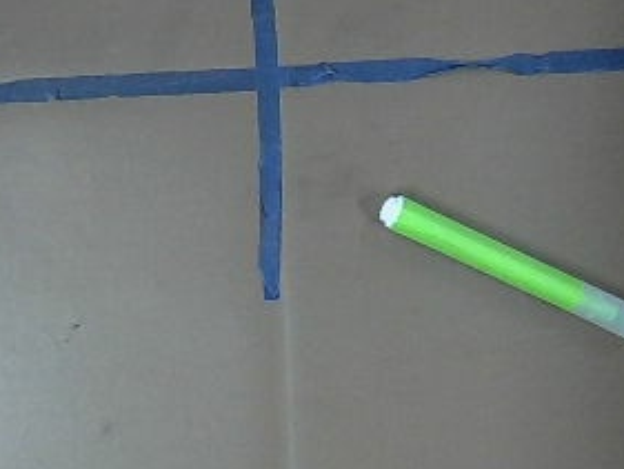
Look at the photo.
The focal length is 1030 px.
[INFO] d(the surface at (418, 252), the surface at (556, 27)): 11.6cm
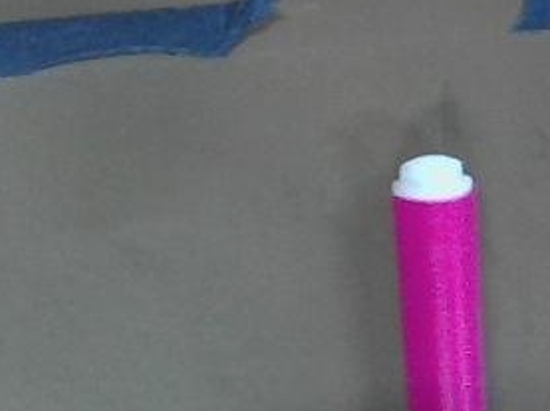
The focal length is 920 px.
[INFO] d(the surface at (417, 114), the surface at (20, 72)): 7.7cm
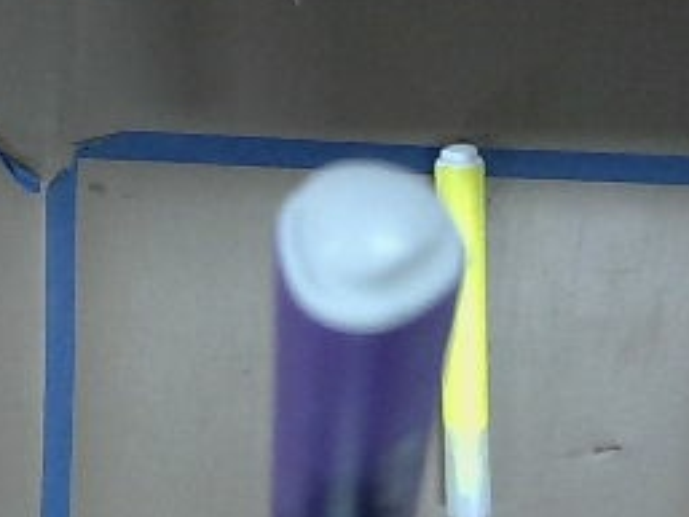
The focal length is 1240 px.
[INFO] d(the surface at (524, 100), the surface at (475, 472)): 13.0cm
